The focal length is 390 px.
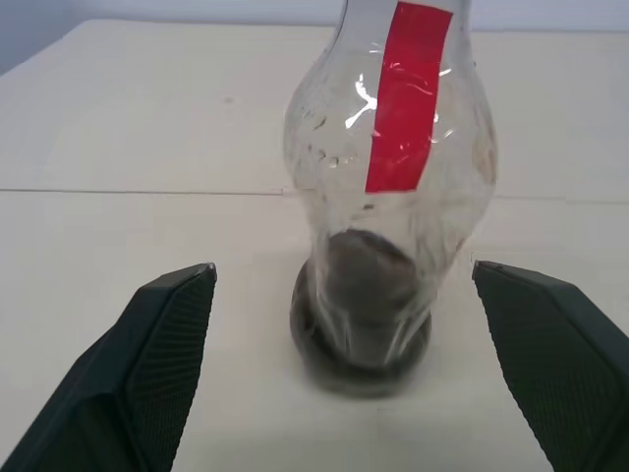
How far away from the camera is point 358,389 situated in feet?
0.515

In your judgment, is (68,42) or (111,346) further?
(68,42)

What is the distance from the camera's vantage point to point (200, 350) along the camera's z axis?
8.8 centimetres

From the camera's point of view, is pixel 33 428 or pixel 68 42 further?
pixel 68 42

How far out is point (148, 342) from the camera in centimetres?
6.4

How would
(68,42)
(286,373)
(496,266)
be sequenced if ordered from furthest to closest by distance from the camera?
1. (68,42)
2. (286,373)
3. (496,266)

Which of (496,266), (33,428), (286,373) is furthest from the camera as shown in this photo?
(286,373)

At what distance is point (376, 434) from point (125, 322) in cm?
11.2

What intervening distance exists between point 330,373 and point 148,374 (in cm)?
10.4

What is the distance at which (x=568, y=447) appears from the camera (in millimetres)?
68

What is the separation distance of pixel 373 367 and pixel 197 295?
0.291 feet

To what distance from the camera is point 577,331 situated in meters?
0.066

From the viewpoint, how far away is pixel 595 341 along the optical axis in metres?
0.063

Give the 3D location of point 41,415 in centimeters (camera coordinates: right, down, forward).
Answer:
(-4.0, 2.6, 5.6)

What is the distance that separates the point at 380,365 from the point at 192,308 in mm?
91

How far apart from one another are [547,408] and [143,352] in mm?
74

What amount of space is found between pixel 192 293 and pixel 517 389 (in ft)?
0.242

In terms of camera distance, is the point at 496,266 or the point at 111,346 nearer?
the point at 111,346

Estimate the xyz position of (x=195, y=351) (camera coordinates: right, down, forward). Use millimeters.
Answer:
(-26, 25, 84)

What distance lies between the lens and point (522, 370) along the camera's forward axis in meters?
0.081

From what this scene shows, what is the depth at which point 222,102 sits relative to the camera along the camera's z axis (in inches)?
14.09

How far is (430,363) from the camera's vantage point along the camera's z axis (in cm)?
16.2

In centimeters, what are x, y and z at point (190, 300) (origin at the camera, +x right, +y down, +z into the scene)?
(-2.6, 1.3, 8.2)
